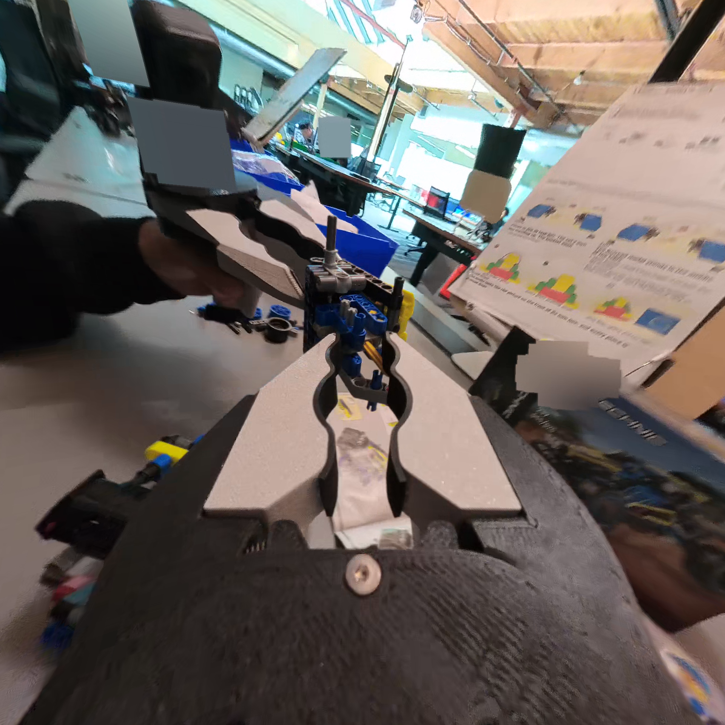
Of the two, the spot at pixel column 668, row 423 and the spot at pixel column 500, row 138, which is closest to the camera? The spot at pixel column 668, row 423
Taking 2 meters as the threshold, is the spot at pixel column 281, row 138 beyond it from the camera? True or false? True
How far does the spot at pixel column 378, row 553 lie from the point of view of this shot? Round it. Around 0.05 meters
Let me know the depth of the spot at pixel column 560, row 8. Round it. Around 3.72 meters
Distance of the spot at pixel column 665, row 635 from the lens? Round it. Around 0.24 meters
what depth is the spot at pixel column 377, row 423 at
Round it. Around 0.33 meters
